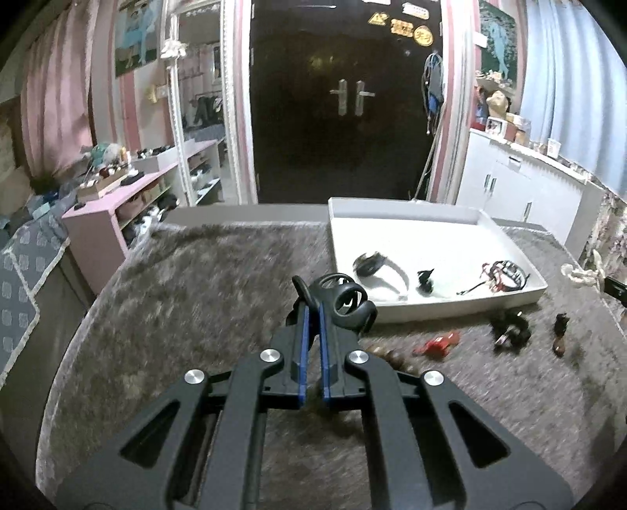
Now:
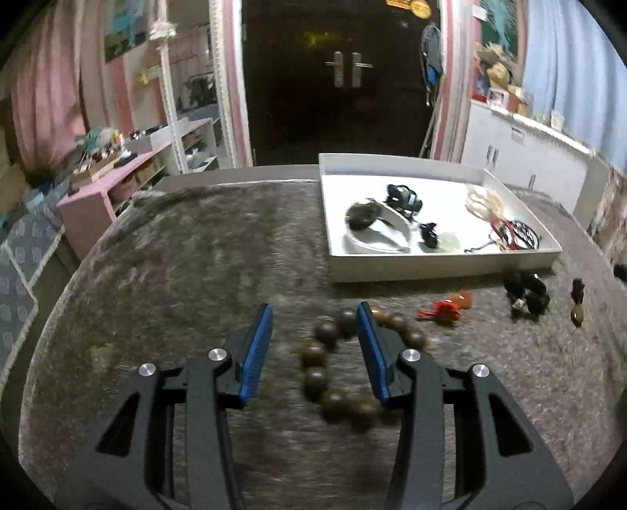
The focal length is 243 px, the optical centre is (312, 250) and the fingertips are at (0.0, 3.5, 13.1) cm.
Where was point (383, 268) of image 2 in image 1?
[385, 315]
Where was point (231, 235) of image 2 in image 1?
[251, 277]
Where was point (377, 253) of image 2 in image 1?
[380, 301]
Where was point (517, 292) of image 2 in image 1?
[501, 328]
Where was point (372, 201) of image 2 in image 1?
[377, 253]
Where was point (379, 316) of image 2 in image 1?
[379, 354]
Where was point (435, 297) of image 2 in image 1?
[428, 336]
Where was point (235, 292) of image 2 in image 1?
[259, 331]
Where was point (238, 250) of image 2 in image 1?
[258, 292]
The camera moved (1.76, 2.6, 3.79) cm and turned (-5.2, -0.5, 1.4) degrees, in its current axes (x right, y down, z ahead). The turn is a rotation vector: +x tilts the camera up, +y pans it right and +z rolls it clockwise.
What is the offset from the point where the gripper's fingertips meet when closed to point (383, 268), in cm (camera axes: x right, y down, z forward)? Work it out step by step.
Same point in image 1: (385, 315)
Lens distortion: too large to triangulate
Depth by eye ≈ 20.4 cm
Right of the camera ≈ 6.2 cm
Down from the camera ≈ 1.6 cm
Offset = (right, down, depth) - fingertips = (6.2, 1.6, 20.4) - (0.0, 3.5, 13.1) = (6.2, -1.9, 7.3) cm
Between the fingers? no
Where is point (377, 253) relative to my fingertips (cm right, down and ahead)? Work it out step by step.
Same point in image 1: (380, 301)
Lens distortion: too large to triangulate
Depth by eye ≈ 22.0 cm
Right of the camera = (x - centre x) * depth / focal length = (377 - 312) * 22.0 / 243 = 5.9 cm
Down from the camera = (y - centre y) * depth / focal length = (253 - 250) * 22.0 / 243 = 0.3 cm
Offset = (right, down, depth) - fingertips = (5.9, 0.3, 22.0) - (0.0, 3.5, 13.1) = (5.9, -3.2, 8.9) cm
Between the fingers? no
